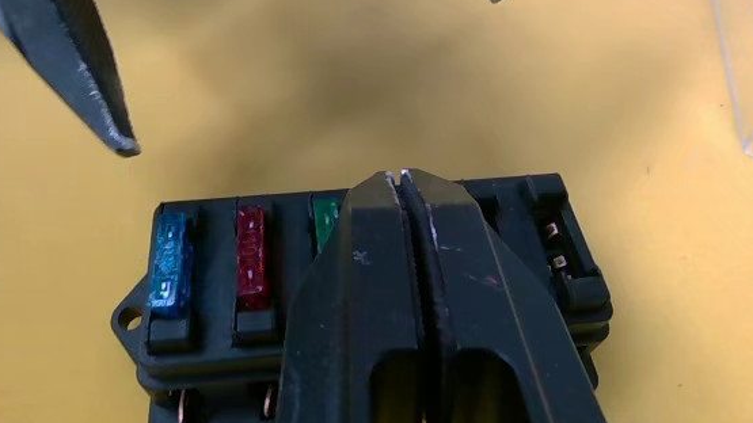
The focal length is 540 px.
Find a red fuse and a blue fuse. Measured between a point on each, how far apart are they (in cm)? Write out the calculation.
Red fuse: pixel (253, 286), depth ≈ 10.0 cm
Blue fuse: pixel (171, 260), depth ≈ 10.4 cm
Offset in the image plane ≈ 1.7 cm
Depth offset = 10.4 - 10.0 = 0.4 cm
Distance = sqrt(offset in the image plane^2 + depth offset^2) = sqrt(1.7^2 + 0.4^2) = 1.7 cm
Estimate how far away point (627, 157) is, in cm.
15.1
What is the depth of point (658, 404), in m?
0.112
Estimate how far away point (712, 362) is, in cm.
11.7
